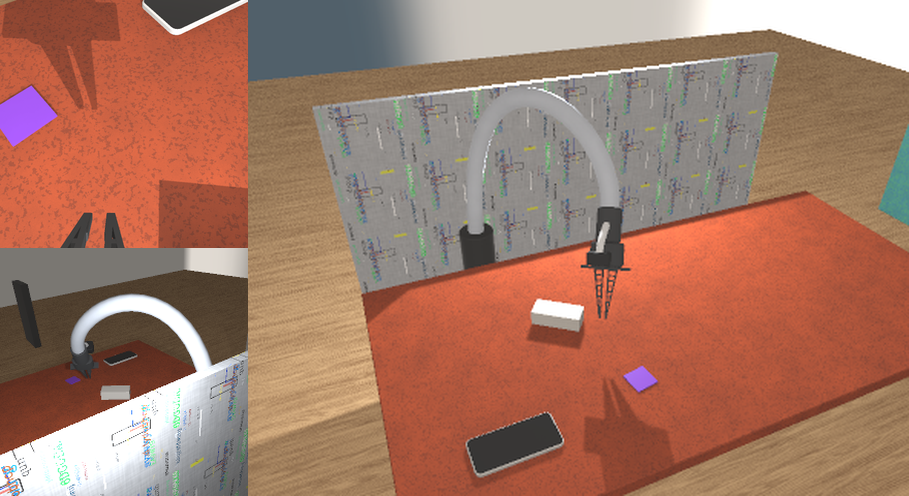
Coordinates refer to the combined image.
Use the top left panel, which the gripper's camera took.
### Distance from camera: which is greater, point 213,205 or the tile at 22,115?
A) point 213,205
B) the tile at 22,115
B

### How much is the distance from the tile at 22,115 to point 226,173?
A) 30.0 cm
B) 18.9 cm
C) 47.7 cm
B

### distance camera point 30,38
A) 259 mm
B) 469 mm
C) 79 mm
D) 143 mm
A

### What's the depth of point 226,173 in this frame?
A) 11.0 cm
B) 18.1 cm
B

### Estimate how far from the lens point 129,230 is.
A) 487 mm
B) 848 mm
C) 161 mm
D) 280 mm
C

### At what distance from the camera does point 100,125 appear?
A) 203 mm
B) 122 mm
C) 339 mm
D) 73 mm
A

